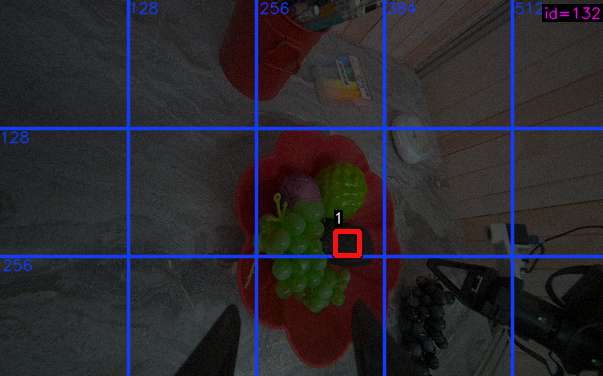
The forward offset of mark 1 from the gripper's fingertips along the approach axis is 142 mm.
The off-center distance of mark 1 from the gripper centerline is 66 mm to the right.
